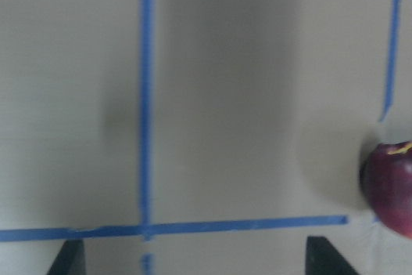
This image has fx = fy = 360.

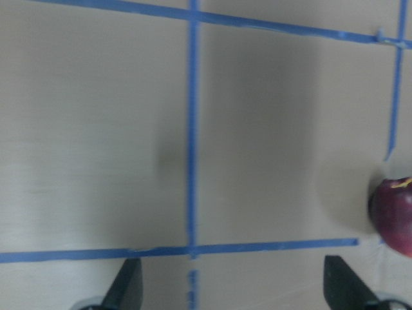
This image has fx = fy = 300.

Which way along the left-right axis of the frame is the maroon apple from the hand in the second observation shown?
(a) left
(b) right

(b)

